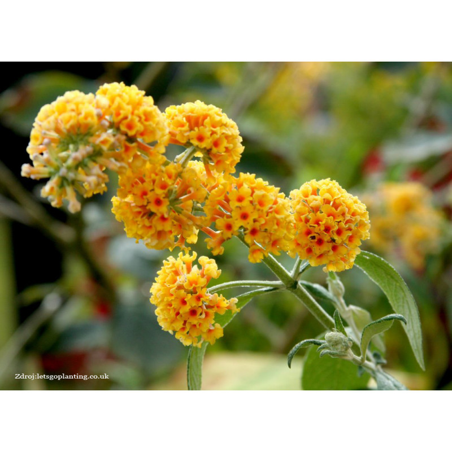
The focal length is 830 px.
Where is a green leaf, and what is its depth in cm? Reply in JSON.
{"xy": [395, 297], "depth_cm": 22.5}
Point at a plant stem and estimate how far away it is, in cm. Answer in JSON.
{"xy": [296, 290], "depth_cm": 21.6}
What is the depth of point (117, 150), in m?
0.199
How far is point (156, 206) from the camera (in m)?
0.198
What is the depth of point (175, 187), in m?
0.202
